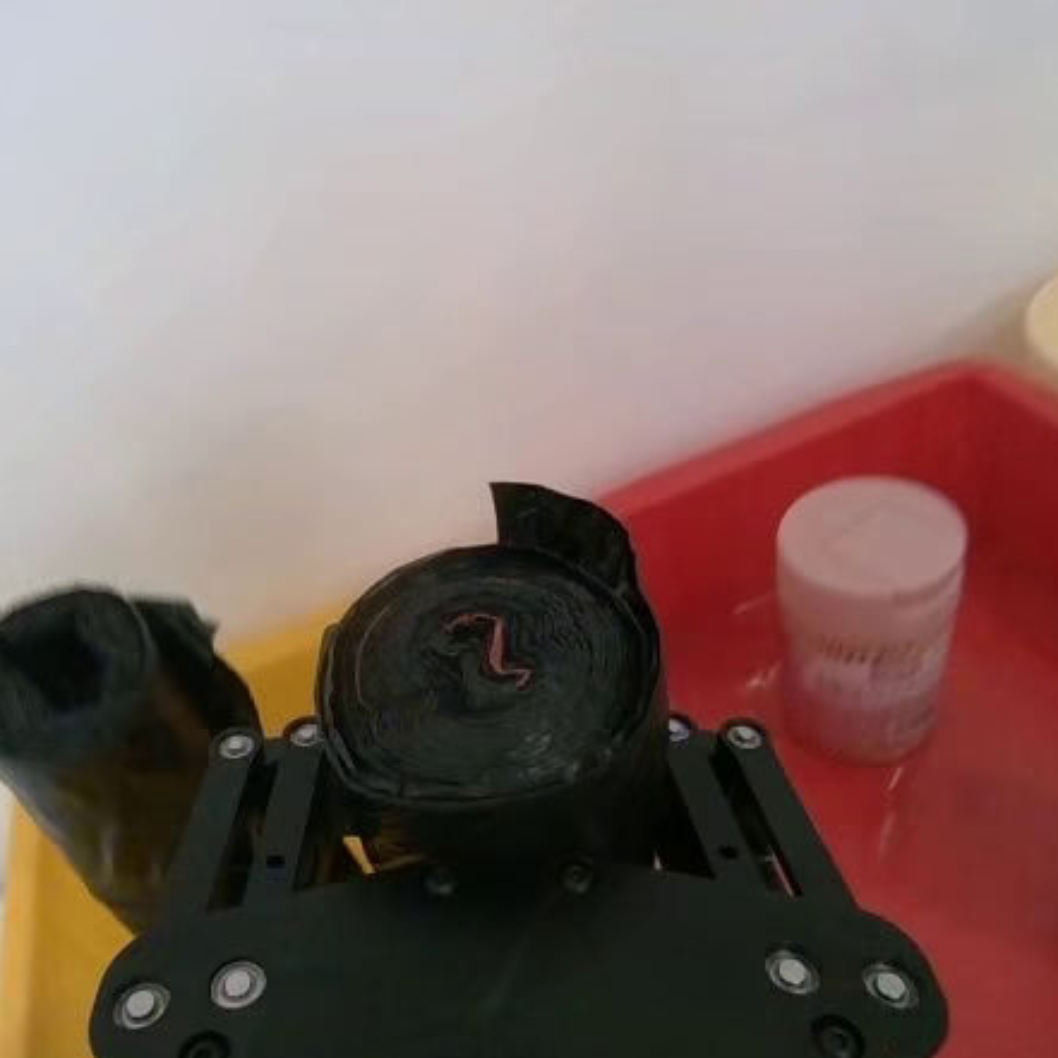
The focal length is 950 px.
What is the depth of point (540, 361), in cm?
31.1
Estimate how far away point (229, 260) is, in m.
0.255
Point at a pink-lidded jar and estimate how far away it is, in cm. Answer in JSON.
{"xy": [872, 545], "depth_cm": 27.6}
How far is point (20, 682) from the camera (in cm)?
19.2
